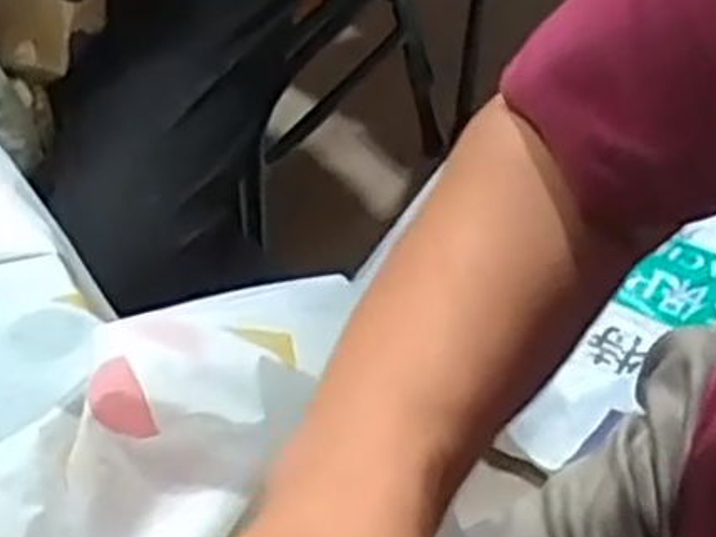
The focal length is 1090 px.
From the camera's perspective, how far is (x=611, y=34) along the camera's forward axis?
1.089 feet

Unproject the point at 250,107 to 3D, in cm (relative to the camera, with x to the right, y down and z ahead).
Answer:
(-7.9, -11.8, 79.5)

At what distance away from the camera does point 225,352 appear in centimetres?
42.4

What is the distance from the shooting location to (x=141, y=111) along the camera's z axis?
0.756m

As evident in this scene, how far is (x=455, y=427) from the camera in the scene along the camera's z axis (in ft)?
1.009

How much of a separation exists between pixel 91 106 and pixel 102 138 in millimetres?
33

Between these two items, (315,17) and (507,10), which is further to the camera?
(507,10)

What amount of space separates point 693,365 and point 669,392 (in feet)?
0.058

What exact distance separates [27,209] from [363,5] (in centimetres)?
59.2

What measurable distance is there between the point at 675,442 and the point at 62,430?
27.5 centimetres

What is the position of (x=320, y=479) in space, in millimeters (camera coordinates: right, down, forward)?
(-10, 56, 289)

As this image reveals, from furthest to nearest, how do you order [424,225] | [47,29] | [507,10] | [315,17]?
[507,10], [315,17], [47,29], [424,225]

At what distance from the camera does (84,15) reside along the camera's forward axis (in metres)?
0.736

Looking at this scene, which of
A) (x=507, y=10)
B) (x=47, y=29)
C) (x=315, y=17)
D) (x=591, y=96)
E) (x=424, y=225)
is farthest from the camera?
(x=507, y=10)

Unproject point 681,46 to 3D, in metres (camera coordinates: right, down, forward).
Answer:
(0.091, -0.063, 0.311)

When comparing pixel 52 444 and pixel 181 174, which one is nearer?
pixel 52 444

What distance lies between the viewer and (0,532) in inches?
14.65

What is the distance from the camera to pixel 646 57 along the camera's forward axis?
320 mm

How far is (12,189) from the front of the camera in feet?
1.778

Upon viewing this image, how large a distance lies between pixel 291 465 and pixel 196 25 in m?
0.548

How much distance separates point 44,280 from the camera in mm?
496
